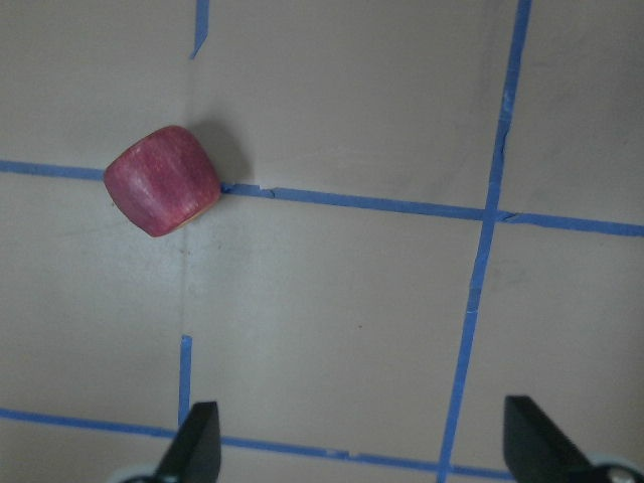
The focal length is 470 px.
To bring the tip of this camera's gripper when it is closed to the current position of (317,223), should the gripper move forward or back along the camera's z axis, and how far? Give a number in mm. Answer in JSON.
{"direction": "forward", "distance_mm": 229}

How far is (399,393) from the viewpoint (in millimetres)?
420

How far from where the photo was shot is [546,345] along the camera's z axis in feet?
1.319

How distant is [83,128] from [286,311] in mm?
227

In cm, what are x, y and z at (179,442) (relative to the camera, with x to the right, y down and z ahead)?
(-3.7, 5.2, 12.0)

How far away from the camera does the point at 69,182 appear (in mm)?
394

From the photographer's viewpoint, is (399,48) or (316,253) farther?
(316,253)

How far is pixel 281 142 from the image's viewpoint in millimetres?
376

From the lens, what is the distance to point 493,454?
0.428 meters

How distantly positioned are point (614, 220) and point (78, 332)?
0.469 metres

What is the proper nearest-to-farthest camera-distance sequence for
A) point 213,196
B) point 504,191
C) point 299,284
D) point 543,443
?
point 543,443 < point 213,196 < point 504,191 < point 299,284

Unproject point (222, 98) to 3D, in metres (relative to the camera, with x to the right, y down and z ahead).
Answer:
(-0.080, -0.114, 0.371)

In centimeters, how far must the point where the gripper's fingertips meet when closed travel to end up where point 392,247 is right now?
24.0

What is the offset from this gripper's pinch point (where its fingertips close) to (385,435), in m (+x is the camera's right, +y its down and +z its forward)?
(0.045, 0.120, 0.270)

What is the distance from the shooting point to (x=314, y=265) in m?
0.397

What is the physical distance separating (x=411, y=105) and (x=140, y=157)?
0.204m

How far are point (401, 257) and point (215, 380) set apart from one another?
0.665ft

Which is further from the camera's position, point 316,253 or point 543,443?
point 316,253

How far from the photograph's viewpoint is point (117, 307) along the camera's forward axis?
416mm

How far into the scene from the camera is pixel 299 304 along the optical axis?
406mm

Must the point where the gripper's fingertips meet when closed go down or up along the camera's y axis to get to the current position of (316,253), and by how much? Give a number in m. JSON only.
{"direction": "up", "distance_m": 0.048}

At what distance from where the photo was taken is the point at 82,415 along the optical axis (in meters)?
0.444

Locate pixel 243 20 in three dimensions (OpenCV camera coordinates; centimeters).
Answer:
(-6.2, -16.9, 35.7)

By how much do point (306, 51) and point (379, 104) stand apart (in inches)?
2.72

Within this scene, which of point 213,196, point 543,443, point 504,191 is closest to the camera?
point 543,443

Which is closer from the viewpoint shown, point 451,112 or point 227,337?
point 451,112

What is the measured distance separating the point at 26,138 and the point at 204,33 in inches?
6.86
